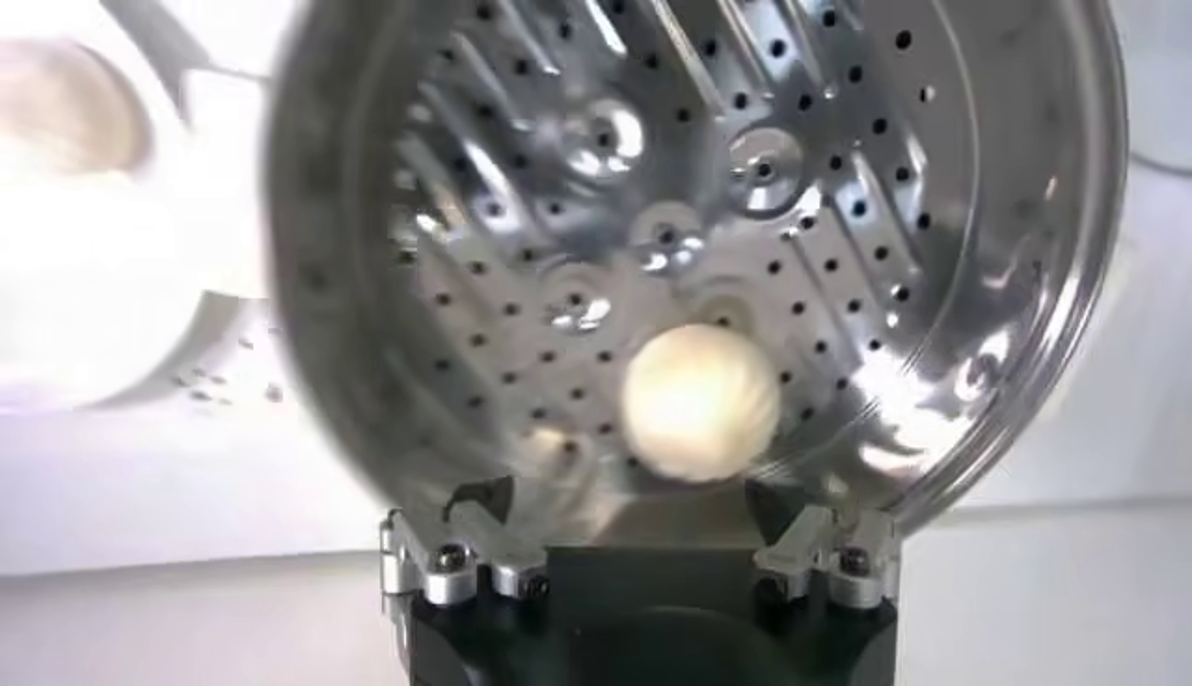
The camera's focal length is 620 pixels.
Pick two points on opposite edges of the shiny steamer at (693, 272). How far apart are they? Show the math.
Real size ≈ 29.7 cm
Opposite edges: (276, 272), (1103, 272)
Size in the image = 1103 - 276 = 827 px
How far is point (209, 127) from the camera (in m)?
0.212
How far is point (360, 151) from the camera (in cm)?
25.7
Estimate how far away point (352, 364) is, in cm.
25.8
